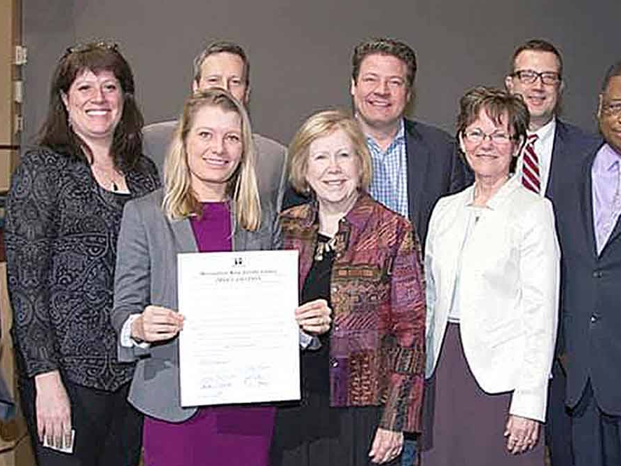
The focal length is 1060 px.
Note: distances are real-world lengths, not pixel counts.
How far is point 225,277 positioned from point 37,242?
0.48m

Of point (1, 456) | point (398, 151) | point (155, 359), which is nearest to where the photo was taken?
point (155, 359)

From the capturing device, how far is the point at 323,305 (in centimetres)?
256

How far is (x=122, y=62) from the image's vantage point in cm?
275

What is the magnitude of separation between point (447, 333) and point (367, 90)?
0.82 m

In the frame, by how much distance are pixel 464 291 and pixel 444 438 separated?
412 millimetres

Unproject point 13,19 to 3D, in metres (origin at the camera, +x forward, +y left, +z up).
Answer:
(6.49, 1.83, 1.32)

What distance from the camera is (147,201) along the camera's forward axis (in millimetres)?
2618

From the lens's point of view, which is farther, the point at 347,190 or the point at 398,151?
the point at 398,151

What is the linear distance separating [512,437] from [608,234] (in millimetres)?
641

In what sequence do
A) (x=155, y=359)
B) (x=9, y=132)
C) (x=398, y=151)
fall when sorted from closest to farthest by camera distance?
(x=155, y=359), (x=398, y=151), (x=9, y=132)

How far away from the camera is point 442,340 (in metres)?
2.89

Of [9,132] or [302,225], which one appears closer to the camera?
[302,225]

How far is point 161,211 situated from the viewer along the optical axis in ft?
8.53

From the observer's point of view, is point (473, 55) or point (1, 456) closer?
point (1, 456)

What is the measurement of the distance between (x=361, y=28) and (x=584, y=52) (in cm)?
151

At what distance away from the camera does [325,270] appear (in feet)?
8.79

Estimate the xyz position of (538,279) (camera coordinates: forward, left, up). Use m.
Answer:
(2.79, -0.60, -0.12)

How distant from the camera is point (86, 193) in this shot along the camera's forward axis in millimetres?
2641

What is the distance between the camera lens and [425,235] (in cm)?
320

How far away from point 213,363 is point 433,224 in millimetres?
823

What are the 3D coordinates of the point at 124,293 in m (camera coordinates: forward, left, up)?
(2.55, 0.45, -0.15)

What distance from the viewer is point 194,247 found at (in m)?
2.60
